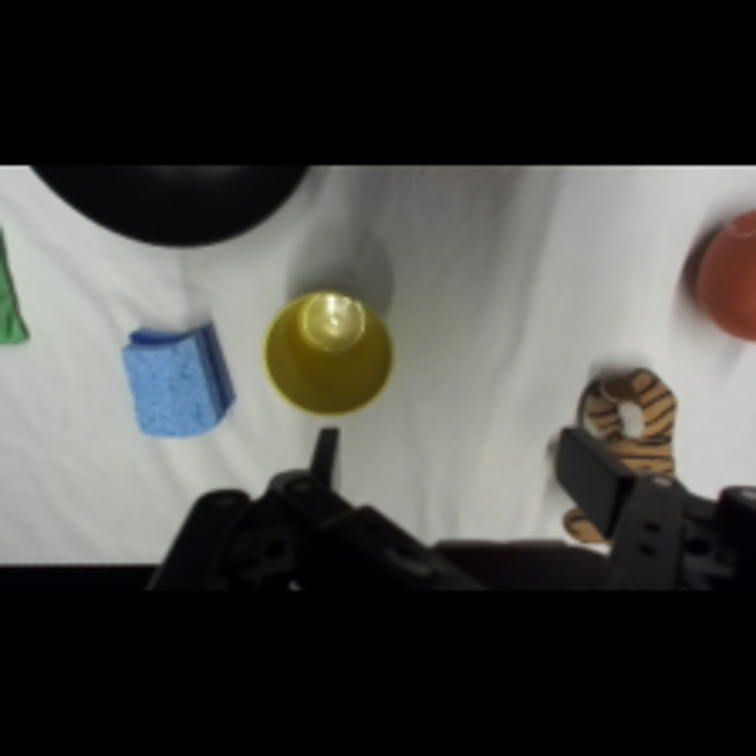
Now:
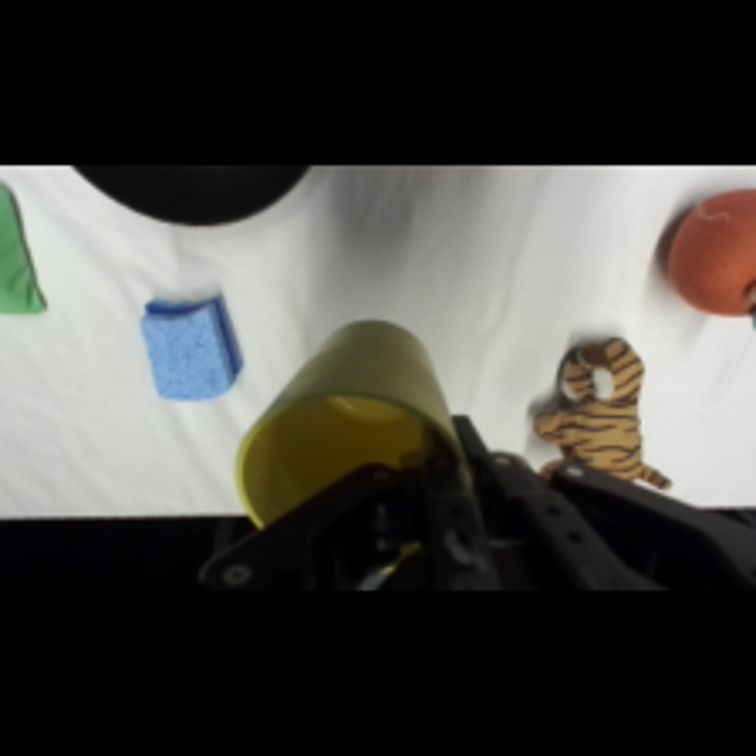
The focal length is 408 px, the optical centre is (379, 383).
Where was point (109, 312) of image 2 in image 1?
[94, 342]
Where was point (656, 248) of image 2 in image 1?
[682, 271]
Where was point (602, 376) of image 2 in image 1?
[630, 411]
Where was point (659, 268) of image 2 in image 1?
[687, 293]
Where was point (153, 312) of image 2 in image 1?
[137, 341]
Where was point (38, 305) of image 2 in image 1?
[19, 335]
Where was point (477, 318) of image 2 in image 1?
[488, 348]
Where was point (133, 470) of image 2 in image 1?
[115, 513]
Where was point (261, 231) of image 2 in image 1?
[254, 256]
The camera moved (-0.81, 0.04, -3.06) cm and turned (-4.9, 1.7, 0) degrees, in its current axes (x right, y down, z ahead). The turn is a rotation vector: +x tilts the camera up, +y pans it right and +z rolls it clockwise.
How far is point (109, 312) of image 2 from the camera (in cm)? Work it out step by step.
In image 1: (94, 342)
Lens distortion: small
With the camera's turn undone = (94, 342) rotated by (4.9, -1.7, 0) degrees = (72, 305)
Shift in x = 72 - 109 = -37 px
Pixels from centre = 72 - 379 = -307 px
Depth = (focal length * move right - pixels from centre * move ahead) / shift = (408 * (-0.81) - (-307) * (-3.06)) / (-37) = (-330.48 - 939.42) / (-37) = -1269.9 / (-37) = 34.3 cm
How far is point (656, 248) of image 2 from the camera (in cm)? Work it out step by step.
In image 1: (682, 271)
Lens distortion: small
With the camera's turn undone = (682, 271) rotated by (4.9, -1.7, 0) degrees = (672, 235)
Shift in x = 672 - 656 = 16 px
Pixels from centre = 672 - 379 = 293 px
Depth = (focal length * move right - pixels from centre * move ahead) / shift = (408 * (-0.81) - 293 * (-3.06)) / 16 = (-330.48 - (-896.58)) / 16 = 566.1 / 16 = 35.4 cm
